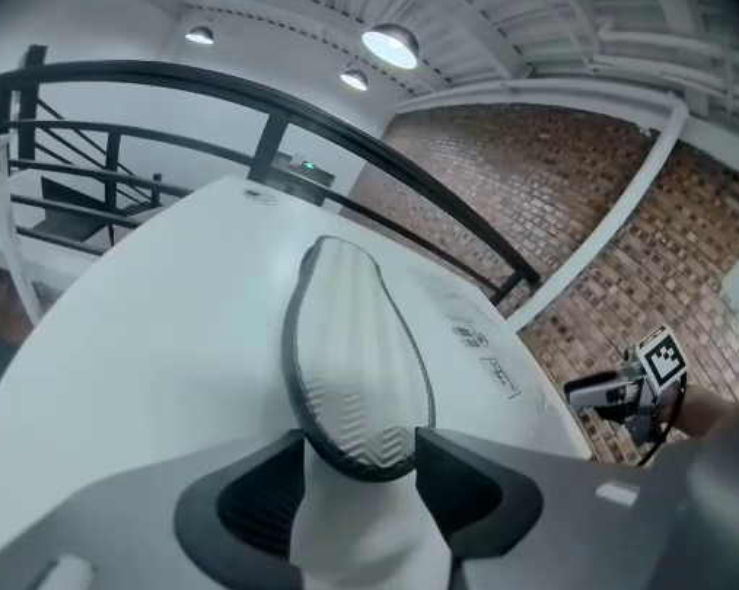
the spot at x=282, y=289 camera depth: 19.6 cm
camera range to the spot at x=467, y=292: 58.9 cm
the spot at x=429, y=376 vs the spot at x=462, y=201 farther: the spot at x=462, y=201
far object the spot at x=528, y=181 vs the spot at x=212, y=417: the spot at x=528, y=181
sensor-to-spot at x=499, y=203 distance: 164.1 cm
